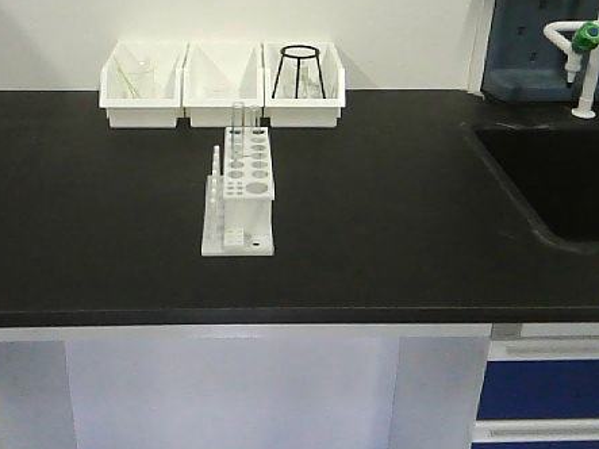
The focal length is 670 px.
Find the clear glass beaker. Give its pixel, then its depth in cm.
(137, 61), 145.1 cm
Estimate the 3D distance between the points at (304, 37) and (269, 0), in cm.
11.1
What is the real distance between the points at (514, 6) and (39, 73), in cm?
104.0
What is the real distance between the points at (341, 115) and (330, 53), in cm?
20.1
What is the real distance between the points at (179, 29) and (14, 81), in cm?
39.6
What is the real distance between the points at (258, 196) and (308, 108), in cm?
40.0
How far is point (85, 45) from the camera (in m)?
1.455
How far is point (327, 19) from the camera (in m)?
1.434
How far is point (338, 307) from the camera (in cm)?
83.2
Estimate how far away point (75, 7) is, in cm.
142.7
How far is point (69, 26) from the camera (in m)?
1.439
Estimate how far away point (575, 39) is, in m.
1.102
